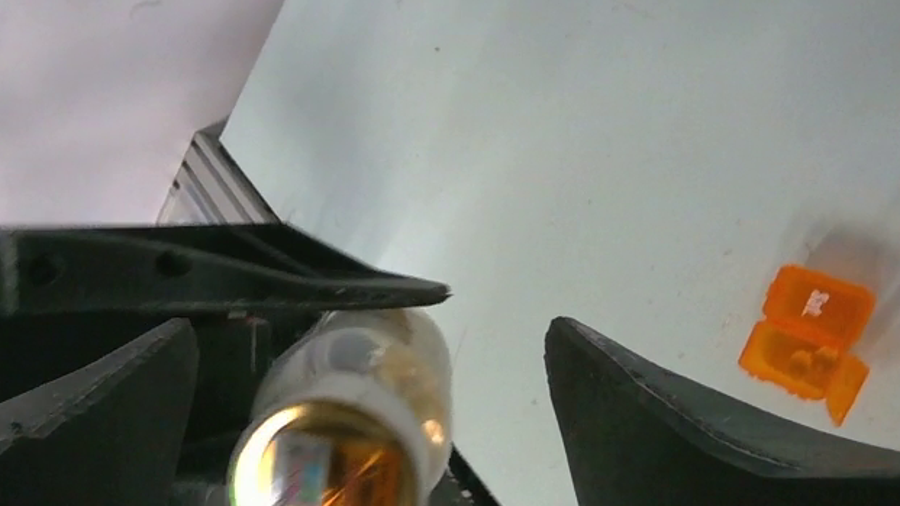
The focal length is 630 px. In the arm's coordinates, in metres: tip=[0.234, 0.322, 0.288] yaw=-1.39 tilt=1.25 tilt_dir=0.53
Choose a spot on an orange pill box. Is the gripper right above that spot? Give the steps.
Orange pill box: at (818, 306)
Spot straight below the gripper: (412, 333)
Gap right in the image ≈ 0.048 m
Gap up in the image ≈ 0.026 m
Image right, in the arm's axes = (cos(yaw), sin(yaw)) = (cos(-1.39), sin(-1.39)) = (0.180, -0.984)
Image up, in the arm's axes = (-sin(yaw), cos(yaw)) = (0.984, 0.180)
Move = gap right × image right + gap up × image up = 0.048 × (0.180, -0.984) + 0.026 × (0.984, 0.180) = (0.034, -0.043) m
New position = tip + move = (0.234, 0.322) + (0.034, -0.043) = (0.268, 0.279) m
Length of the move = √(0.034² + (-0.043)²) = 0.055 m
Lined up (within 0.02 m)? 0.055 ≥ 0.02, so no
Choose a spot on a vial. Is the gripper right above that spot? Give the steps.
Vial: at (339, 457)
Spot straight below the gripper: (412, 333)
Gap right in the image ≈ 0.010 m (measured in the arm's xy plane; from this camera angle, the point appears left of the landing spot)
Gap up in the image ≈ -0.027 m
Image right, in the arm's axes = (cos(yaw), sin(yaw)) = (cos(-1.39), sin(-1.39)) = (0.180, -0.984)
Image up, in the arm's axes = (-sin(yaw), cos(yaw)) = (0.984, 0.180)
Move = gap right × image right + gap up × image up = 0.010 × (0.180, -0.984) + (-0.027) × (0.984, 0.180) = (-0.025, -0.015) m
New position = tip + move = (0.234, 0.322) + (-0.025, -0.015) = (0.209, 0.307) m
Length of the move = √((-0.025)² + (-0.015)²) = 0.029 m
Lined up (within 0.02 m)? 0.029 ≥ 0.02, so no
